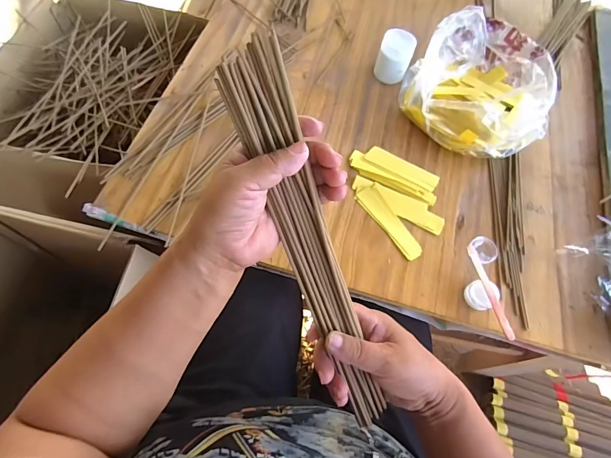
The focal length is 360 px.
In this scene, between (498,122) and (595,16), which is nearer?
(498,122)

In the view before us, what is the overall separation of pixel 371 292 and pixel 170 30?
2.132 feet

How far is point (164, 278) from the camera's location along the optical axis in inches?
10.28

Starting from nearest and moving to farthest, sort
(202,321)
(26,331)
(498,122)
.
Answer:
(202,321), (498,122), (26,331)

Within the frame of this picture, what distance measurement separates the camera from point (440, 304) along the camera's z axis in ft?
1.53

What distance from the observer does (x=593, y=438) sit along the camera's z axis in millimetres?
715

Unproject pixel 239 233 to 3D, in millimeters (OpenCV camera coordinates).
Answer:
(-46, 3, 252)

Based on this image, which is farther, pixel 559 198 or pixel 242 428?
pixel 559 198

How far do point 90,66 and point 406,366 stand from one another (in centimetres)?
73.5

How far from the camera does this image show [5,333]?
607 mm

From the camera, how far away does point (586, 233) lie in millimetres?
517

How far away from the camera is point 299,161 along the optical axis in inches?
9.76

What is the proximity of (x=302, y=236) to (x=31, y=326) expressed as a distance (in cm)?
62.5

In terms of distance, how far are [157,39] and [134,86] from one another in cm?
12.9

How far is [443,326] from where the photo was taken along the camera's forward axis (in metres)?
0.48

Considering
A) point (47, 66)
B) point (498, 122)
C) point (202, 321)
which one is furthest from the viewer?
point (47, 66)

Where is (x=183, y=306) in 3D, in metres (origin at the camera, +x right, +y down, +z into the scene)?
(-0.090, 0.057, 0.263)

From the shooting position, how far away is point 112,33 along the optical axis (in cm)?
70.8

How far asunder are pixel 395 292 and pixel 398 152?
0.747 ft

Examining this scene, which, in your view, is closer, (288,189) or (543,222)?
(288,189)

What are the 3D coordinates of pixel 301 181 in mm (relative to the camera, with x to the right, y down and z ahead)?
(-3, -35, 267)

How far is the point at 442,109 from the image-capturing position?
534 mm

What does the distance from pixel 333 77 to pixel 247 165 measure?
44.9 centimetres
